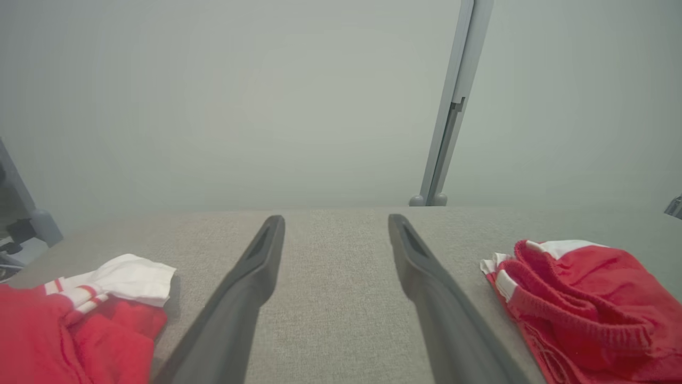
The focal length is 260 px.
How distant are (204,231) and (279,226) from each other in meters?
0.300

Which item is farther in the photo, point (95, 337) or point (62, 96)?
point (62, 96)

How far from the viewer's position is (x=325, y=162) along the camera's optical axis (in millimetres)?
660

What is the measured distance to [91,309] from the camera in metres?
0.165

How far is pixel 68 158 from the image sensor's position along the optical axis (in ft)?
1.836

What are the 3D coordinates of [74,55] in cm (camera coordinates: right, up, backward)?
(-51.2, 28.8, -47.0)

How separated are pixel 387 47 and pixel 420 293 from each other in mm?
605

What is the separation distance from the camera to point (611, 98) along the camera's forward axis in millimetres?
671

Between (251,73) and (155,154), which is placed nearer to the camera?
(251,73)

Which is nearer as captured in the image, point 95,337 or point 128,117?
point 95,337

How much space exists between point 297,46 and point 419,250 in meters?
0.569

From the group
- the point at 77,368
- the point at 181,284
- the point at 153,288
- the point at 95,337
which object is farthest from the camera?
the point at 181,284

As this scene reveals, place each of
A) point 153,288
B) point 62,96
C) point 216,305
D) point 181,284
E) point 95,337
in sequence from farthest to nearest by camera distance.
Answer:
point 62,96, point 181,284, point 153,288, point 95,337, point 216,305

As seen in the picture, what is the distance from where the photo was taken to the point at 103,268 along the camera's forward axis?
24.8 centimetres

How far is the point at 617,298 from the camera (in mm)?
211

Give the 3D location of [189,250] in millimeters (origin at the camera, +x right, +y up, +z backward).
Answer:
(-180, -54, -309)

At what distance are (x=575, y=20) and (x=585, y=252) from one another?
25.40 inches

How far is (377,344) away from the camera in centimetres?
20.9

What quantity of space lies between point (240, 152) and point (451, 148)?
54.2cm

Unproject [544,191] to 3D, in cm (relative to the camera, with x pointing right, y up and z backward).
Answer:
(63.9, 4.2, -80.5)

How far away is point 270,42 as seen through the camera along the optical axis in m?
0.518

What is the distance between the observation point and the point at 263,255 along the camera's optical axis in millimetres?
82

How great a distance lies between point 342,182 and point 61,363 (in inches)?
23.65
